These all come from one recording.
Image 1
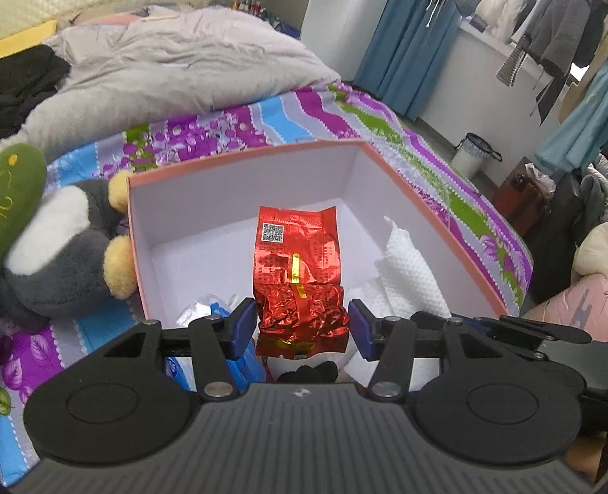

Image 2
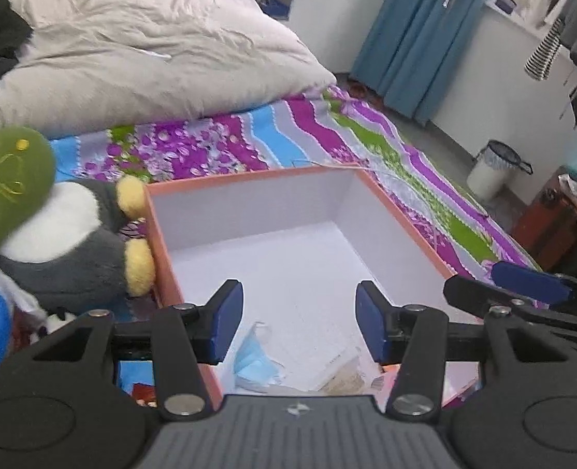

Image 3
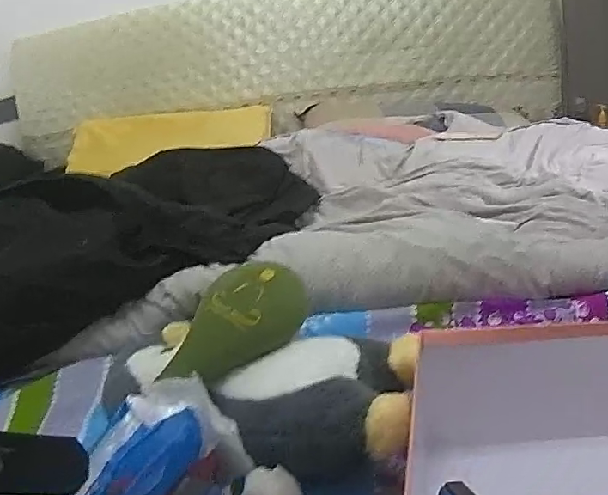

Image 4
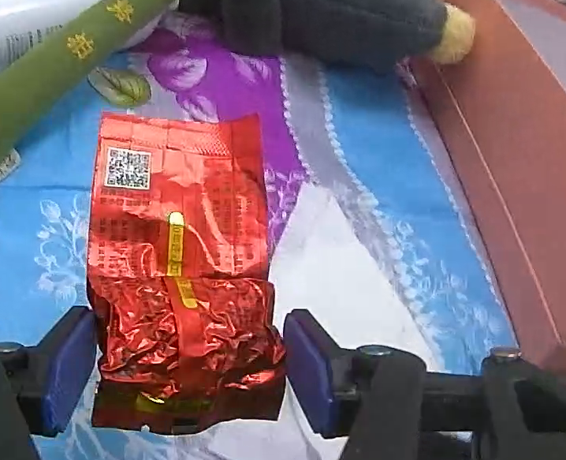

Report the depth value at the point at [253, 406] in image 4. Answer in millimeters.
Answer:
148mm
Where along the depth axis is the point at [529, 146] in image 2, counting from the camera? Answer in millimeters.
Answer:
1877mm
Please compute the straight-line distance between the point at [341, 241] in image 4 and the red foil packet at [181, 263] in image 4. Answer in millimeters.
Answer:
196mm
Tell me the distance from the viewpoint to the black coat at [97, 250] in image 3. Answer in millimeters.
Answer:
762mm
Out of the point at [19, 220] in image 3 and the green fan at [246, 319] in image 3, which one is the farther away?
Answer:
the point at [19, 220] in image 3
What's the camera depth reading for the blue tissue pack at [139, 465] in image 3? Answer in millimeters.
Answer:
437mm
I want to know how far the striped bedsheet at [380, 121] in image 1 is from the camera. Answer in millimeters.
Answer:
655mm
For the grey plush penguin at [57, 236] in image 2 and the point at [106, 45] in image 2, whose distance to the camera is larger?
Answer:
the point at [106, 45] in image 2
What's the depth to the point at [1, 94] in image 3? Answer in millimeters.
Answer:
2084mm
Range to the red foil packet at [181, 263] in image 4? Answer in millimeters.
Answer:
166mm
